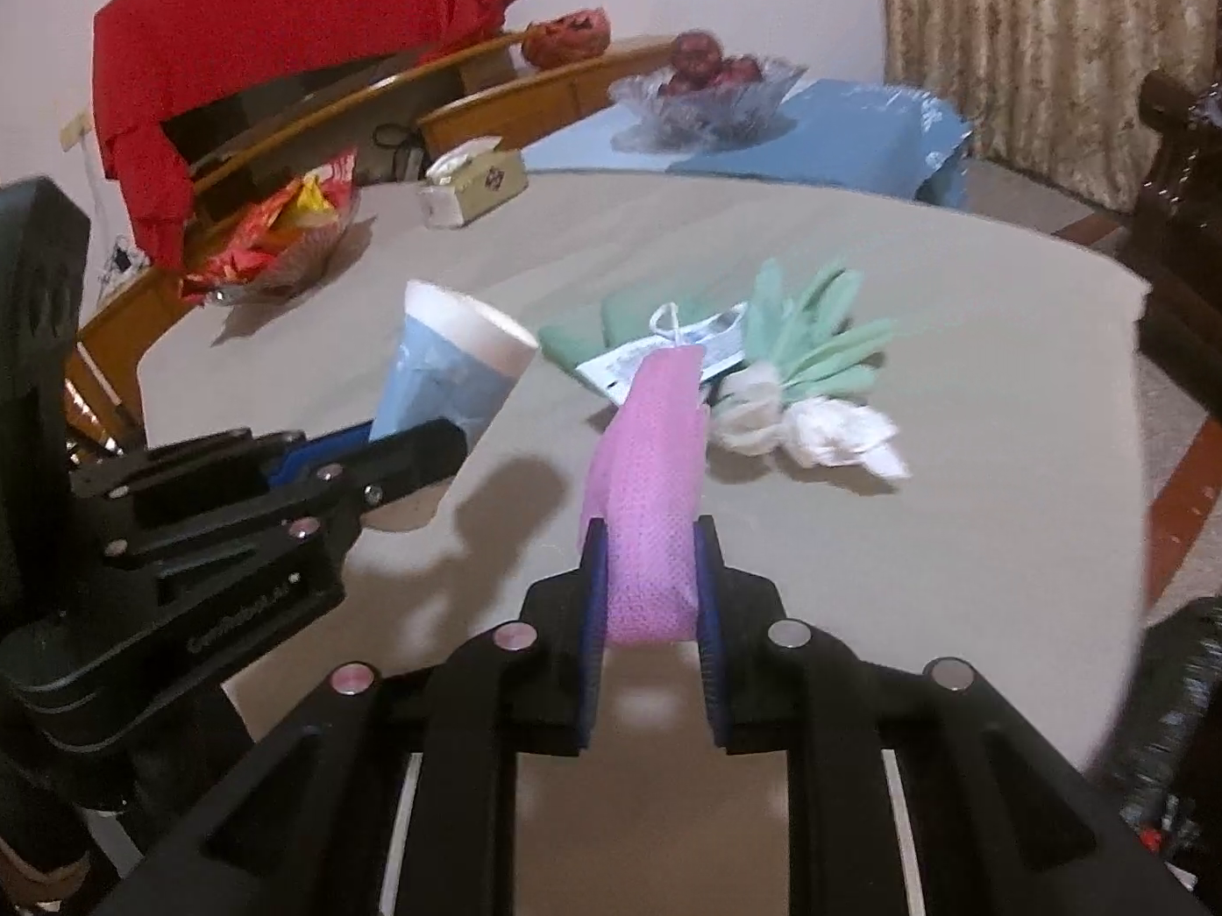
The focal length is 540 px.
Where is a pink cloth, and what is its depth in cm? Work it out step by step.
Location: (651, 488)
Endpoints: (585, 490), (700, 497)
Apparent span = sqrt((700 - 585)^2 + (497 - 490)^2) = 115 px
True span: about 2.8 cm
Distance = focal length * true span / apparent span = 540 * 2.8 / 115 = 13.1 cm
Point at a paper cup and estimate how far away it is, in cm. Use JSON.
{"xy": [452, 370], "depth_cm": 14.5}
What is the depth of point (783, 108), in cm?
74.1
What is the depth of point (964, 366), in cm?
27.5
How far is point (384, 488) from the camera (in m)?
0.124
